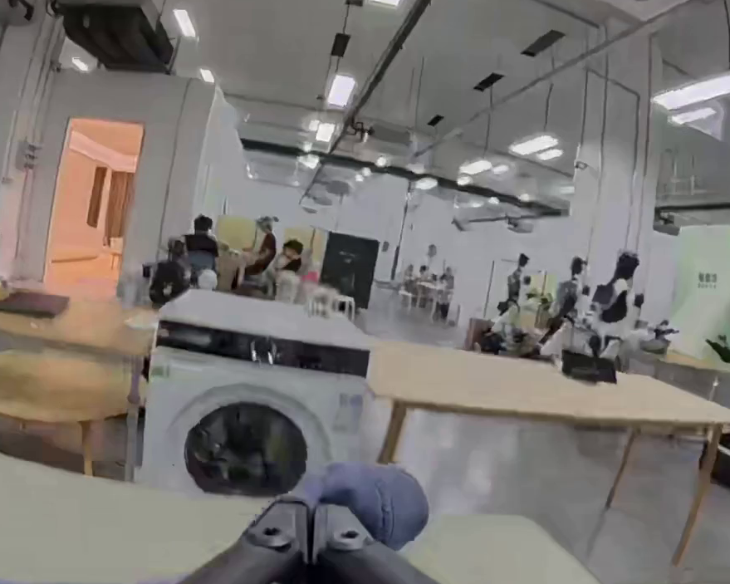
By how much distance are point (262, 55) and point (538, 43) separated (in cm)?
485.1

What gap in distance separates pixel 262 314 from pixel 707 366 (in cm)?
404.5

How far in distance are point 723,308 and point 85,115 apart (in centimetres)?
774.2

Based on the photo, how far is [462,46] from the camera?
298.77 inches

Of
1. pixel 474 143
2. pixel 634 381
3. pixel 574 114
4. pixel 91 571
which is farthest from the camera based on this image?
pixel 474 143

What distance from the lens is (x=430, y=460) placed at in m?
2.774

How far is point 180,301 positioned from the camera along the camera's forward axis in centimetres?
140.5

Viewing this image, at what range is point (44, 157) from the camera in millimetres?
5205

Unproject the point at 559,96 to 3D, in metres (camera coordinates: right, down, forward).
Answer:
(3.285, -3.208, 7.077)

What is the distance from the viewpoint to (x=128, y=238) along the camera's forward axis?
562.3cm

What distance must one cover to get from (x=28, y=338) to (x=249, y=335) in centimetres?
65.4

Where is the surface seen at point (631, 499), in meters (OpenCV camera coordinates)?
(1.631, 1.214, 2.394)

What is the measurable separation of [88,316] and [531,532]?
1458 mm

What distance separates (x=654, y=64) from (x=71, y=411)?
7.975m

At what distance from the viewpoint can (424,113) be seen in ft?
28.545

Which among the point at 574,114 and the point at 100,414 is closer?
the point at 100,414

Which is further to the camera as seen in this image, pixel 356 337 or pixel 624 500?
pixel 624 500

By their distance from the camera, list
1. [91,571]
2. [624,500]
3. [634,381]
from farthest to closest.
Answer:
[624,500] → [634,381] → [91,571]

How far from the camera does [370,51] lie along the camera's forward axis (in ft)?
26.857

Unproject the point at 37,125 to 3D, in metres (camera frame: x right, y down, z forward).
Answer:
(-4.277, -2.267, 5.006)

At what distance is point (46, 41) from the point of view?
463.1 cm

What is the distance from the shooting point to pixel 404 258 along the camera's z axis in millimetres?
8237

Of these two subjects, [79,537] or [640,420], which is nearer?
[79,537]
